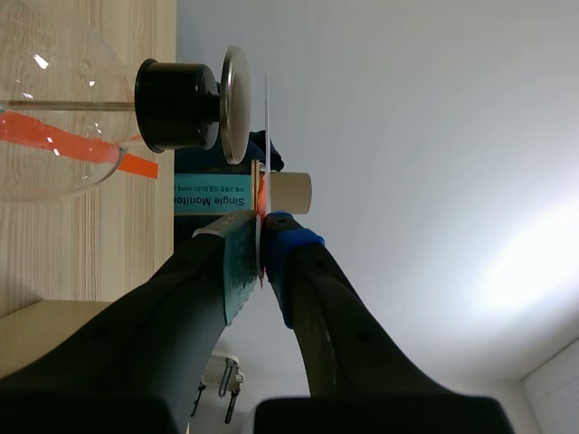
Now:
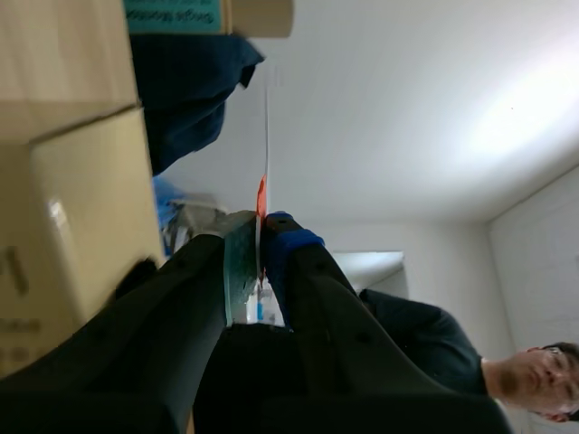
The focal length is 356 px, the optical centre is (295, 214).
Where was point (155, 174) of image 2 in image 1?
hidden
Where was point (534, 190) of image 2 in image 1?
[567, 342]
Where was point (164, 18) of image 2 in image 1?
[204, 202]
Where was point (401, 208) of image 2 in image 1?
[424, 361]
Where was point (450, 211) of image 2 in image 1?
[479, 364]
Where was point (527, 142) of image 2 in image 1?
[546, 293]
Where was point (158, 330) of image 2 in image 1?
on the gripper
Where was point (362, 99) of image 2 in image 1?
[375, 253]
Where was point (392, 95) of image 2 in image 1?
[403, 249]
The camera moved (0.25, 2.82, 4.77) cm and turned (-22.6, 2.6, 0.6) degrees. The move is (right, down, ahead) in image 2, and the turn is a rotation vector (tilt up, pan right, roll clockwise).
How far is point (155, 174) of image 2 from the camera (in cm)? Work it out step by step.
Same point in image 1: hidden, so can't triangulate
Depth by eye ≈ 63.7 cm
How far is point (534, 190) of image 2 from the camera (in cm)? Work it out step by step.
Same point in image 1: (567, 342)
Lens distortion: small
Corrected for the turn = (567, 342) rotated by (22.6, -2.6, -0.6) degrees = (529, 192)
Disparity in x = 529 − 534 = -5 px, too small to triangulate
Depth by eye ≈ 207.2 cm
